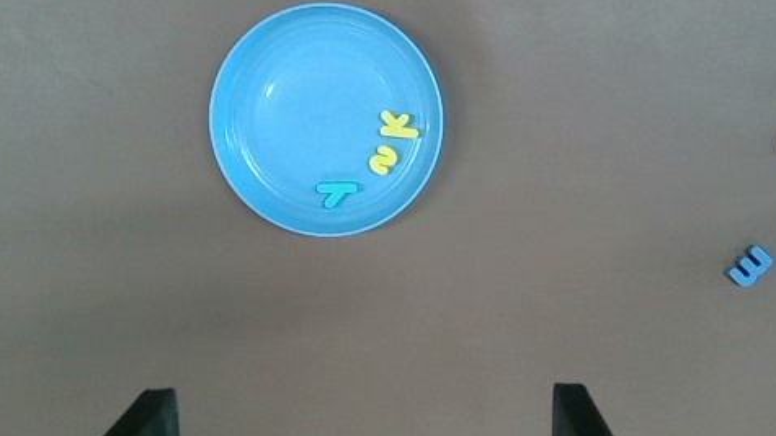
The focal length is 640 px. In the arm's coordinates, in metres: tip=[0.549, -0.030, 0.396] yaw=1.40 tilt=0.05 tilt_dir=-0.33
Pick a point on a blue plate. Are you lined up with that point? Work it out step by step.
Blue plate: pixel (317, 147)
Where the gripper would land: (400, 169)
Error right in the picture ≈ -0.072 m
Error up in the picture ≈ 0.019 m
Picture right, in the arm's axes = (cos(yaw), sin(yaw)) = (cos(1.40), sin(1.40)) = (0.170, 0.985)
Picture up, in the arm's axes = (-sin(yaw), cos(yaw)) = (-0.985, 0.170)
Move = error right · picture right + error up · picture up = -0.072 · (0.170, 0.985) + 0.019 · (-0.985, 0.170) = (-0.031, -0.068) m
Target = tip + move = (0.549, -0.030) + (-0.031, -0.068) = (0.518, -0.098) m
Distance to move = √((-0.031)² + (-0.068)²) = 0.075 m
Lined up (within 0.02 m)? 0.075 ≥ 0.02, so no
